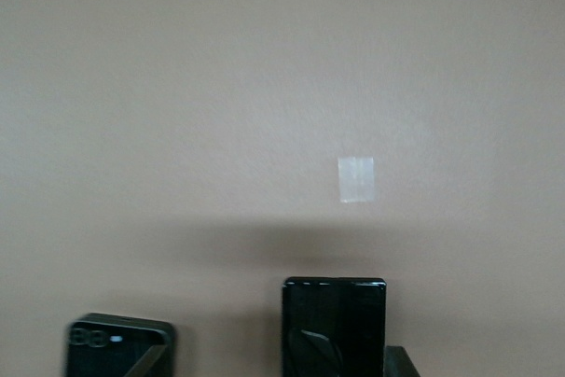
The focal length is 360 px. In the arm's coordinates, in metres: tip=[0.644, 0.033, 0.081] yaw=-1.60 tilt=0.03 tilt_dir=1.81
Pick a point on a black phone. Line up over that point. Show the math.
Black phone: pixel (332, 315)
Where the gripper would land: (288, 304)
Gap right in the image ≈ 0.028 m
Gap up in the image ≈ -0.008 m
Image right, in the arm's axes = (cos(yaw), sin(yaw)) = (cos(-1.60), sin(-1.60)) = (-0.029, -1.000)
Image up, in the arm's axes = (-sin(yaw), cos(yaw)) = (1.000, -0.029)
Move = gap right × image right + gap up × image up = 0.028 × (-0.029, -1.000) + (-0.008) × (1.000, -0.029) = (-0.009, -0.028) m
Goal = tip + move = (0.644, 0.033) + (-0.009, -0.028) = (0.635, 0.005) m
Distance to move = √((-0.009)² + (-0.028)²) = 0.029 m
Already lined up (within 0.02 m)? 0.029 ≥ 0.02, so no
